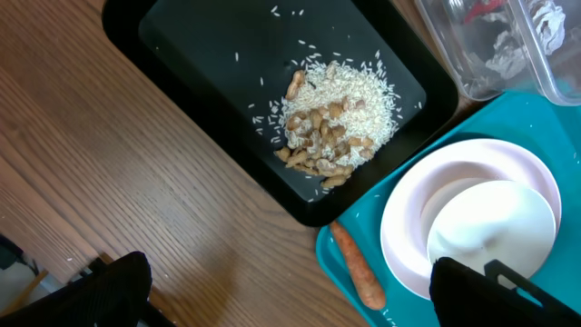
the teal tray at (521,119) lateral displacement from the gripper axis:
Right by 234 mm
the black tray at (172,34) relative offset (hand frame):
Left by 110 mm; up by 60 mm; forward by 227 mm
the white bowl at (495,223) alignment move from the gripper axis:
Right by 225 mm; down by 129 mm
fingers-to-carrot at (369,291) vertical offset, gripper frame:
Down by 188 mm
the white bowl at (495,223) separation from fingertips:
322 mm
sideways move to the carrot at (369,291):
Right by 84 mm
